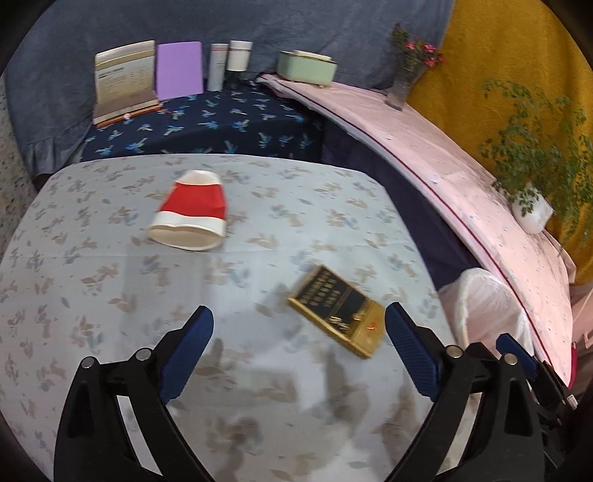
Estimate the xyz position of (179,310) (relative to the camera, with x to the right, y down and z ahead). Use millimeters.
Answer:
(-105, 62, 177)

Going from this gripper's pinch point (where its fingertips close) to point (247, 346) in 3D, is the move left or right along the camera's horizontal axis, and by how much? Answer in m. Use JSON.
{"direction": "left", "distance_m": 0.041}

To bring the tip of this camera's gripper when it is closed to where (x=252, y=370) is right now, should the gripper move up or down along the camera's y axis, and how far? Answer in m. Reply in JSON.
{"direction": "down", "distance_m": 0.070}

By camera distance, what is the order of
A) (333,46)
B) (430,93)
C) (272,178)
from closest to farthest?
(272,178)
(333,46)
(430,93)

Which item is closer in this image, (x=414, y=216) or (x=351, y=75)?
(x=414, y=216)

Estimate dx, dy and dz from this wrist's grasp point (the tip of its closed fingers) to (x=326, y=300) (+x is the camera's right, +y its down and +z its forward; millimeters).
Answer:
(27, 20, 76)

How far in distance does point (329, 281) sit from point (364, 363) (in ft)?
0.288

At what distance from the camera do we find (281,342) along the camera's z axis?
18.2cm

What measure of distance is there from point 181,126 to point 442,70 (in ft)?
3.564

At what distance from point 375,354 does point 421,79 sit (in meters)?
1.190

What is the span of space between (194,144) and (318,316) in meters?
0.467

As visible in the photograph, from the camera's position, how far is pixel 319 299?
0.205 metres

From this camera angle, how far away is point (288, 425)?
0.136m

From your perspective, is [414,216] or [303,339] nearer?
[303,339]

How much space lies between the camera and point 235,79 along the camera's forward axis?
2.274 ft

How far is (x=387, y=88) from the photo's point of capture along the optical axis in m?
0.951

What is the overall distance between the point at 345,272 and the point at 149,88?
0.791 m

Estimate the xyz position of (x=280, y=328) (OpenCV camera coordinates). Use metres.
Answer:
(-0.015, 0.077, 0.190)

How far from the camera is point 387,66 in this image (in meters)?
0.821

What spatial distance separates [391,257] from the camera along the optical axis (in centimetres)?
27.6

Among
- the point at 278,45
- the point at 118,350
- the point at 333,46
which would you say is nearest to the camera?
the point at 118,350

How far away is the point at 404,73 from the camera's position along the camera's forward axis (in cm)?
73.0

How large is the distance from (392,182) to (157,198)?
1.860 ft

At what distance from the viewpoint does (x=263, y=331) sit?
185 millimetres

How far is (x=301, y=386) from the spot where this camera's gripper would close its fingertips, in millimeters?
89

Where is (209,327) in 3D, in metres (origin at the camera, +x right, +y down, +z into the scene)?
(-0.044, 0.044, 0.104)

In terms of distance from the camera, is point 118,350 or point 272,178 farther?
point 272,178
